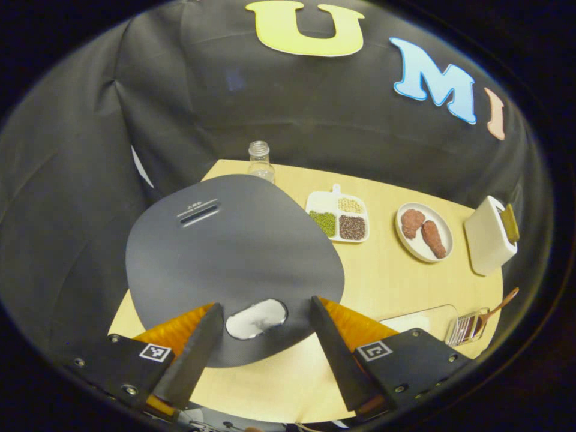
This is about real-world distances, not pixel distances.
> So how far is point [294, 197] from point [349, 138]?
~30.9 centimetres
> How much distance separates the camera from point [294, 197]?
~53.9 centimetres
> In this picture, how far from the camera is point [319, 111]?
~51.1 centimetres
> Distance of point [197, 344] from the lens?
~7.9 centimetres
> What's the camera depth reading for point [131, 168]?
~57.1 centimetres
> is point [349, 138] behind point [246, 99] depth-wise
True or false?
true
